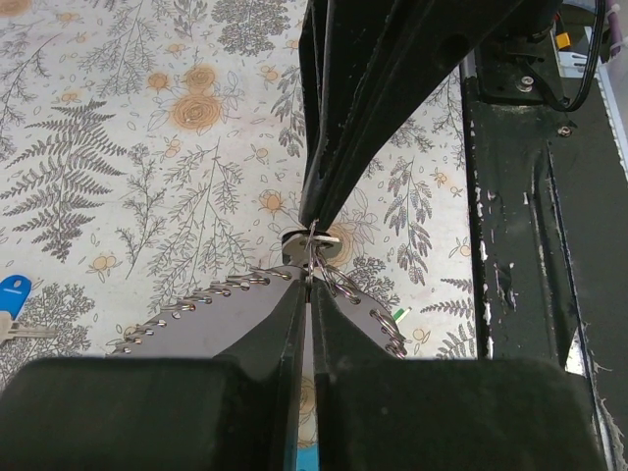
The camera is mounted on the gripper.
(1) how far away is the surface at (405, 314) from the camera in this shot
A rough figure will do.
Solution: 26 centimetres
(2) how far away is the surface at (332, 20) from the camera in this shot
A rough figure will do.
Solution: 10 centimetres
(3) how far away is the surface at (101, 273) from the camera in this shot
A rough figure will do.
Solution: 27 centimetres
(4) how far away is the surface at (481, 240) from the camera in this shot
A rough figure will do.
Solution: 28 centimetres
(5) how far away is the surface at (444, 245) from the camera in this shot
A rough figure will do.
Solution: 28 centimetres
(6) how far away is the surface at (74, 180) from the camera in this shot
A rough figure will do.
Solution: 31 centimetres
